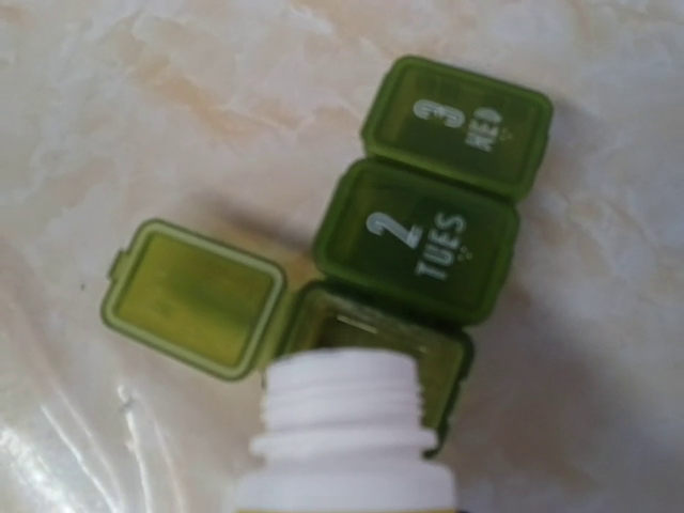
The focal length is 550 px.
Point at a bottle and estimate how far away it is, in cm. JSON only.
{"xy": [343, 444], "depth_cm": 7.3}
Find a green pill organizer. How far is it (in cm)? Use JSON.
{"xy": [414, 243], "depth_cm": 11.4}
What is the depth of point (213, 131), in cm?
15.7
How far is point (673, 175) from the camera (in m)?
0.14
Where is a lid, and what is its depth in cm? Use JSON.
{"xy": [188, 294], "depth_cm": 12.4}
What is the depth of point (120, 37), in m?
0.17
